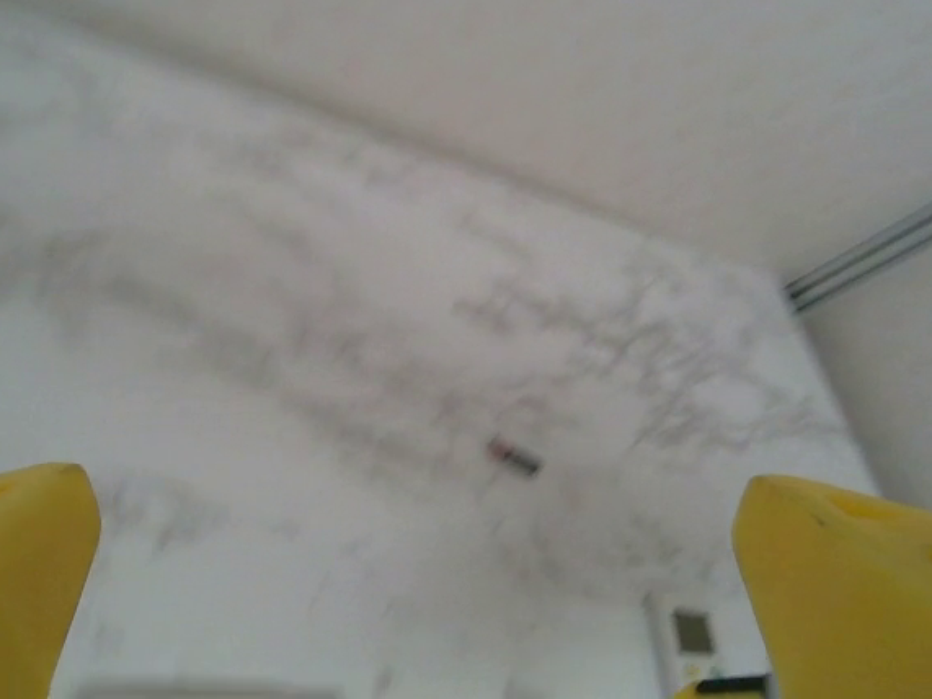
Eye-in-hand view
- the small dark battery near 513,458 camera range: 0.466 metres
- the small dark battery near 513,458 sideways correction: Right: 0.069 metres
